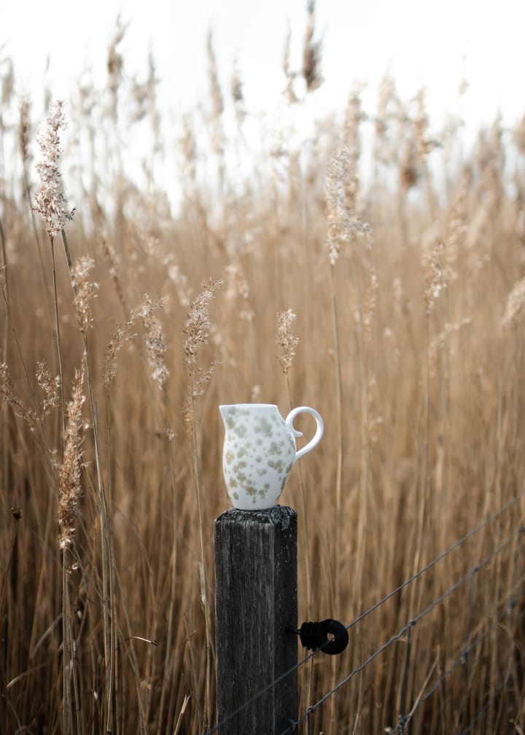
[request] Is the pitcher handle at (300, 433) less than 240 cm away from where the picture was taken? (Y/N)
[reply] Y
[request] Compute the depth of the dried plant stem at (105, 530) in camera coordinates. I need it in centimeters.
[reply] 113.0
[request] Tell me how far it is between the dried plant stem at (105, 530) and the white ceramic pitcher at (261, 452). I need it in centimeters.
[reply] 17.8
